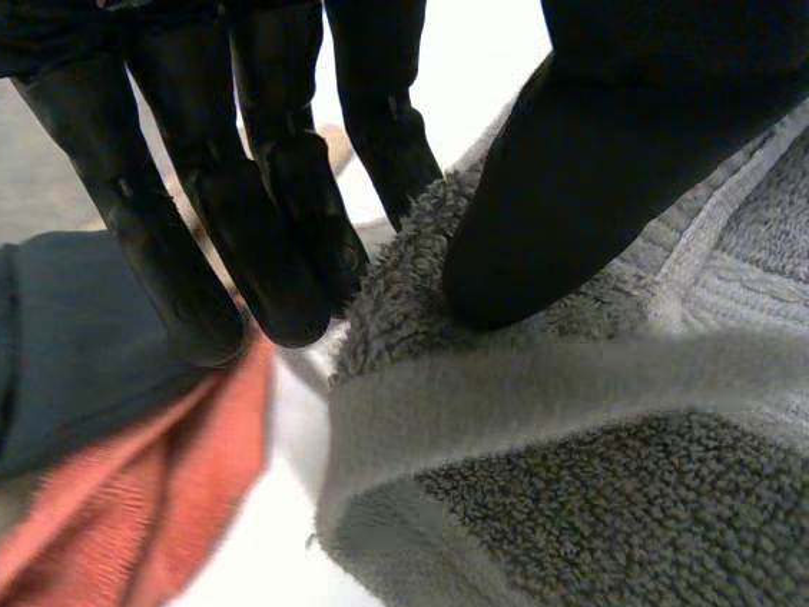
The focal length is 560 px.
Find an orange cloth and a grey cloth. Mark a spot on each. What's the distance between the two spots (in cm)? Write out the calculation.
Orange cloth: pixel (126, 518), depth ~ 20.6 cm
Grey cloth: pixel (30, 344), depth ~ 21.4 cm
Gap in the image plane ~ 7.6 cm
Depth gap = 21.4 - 20.6 = 0.8 cm
Distance = sqrt(gap in the image plane**2 + depth gap**2) = sqrt(7.6**2 + 0.8**2) = 7.6 cm
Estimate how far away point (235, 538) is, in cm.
21.8
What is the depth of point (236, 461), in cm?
23.1
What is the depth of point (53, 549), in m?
0.197
